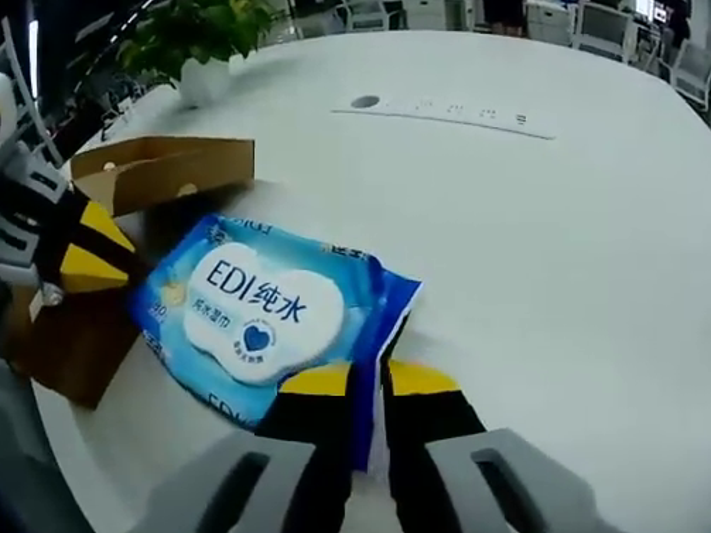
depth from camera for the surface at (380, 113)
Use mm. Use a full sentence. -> The camera sees the surface at (380, 113) at a depth of 339 millimeters.
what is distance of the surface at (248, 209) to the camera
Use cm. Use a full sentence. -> The surface at (248, 209) appears at a camera distance of 27.1 centimeters.
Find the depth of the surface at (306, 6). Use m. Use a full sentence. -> From where the picture was taken, the surface at (306, 6) is about 4.095 meters away.
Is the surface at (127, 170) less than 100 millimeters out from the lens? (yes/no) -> No.
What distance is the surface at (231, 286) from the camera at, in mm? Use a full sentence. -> From the viewpoint of this photo, the surface at (231, 286) is 168 millimeters away.
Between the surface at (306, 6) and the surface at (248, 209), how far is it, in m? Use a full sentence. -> The actual distance between the surface at (248, 209) and the surface at (306, 6) is close to 6.331 meters.
